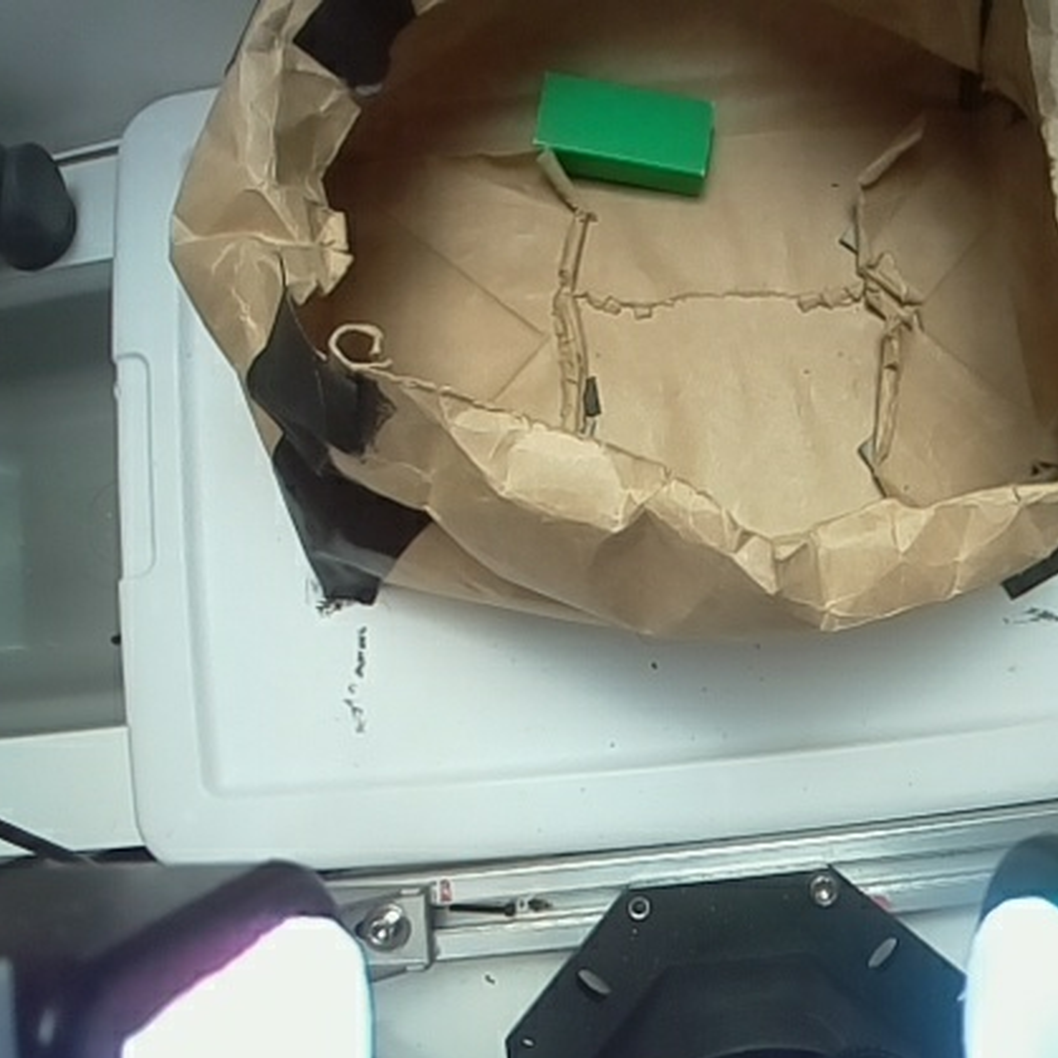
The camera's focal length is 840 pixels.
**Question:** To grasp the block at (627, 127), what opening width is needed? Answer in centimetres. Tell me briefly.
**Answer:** The true width of the block at (627, 127) is 3.6 centimetres.

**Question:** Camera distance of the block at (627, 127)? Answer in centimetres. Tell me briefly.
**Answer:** The z-distance from the camera to the block at (627, 127) is 28.9 centimetres.

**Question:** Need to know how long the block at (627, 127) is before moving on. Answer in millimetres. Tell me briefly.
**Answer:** Measured end to end, the block at (627, 127) is approximately 62 millimetres.

